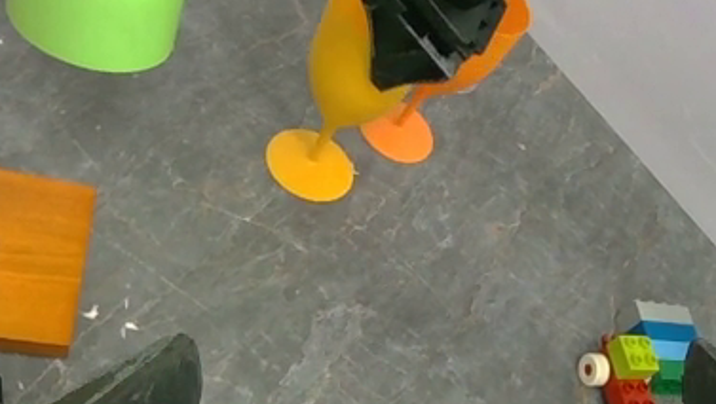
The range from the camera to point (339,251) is 650 millimeters.
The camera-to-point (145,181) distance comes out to 620 millimeters.
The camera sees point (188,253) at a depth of 597 millimeters.
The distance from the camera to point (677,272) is 803 millimeters.
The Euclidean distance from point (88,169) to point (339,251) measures 190 millimeters.
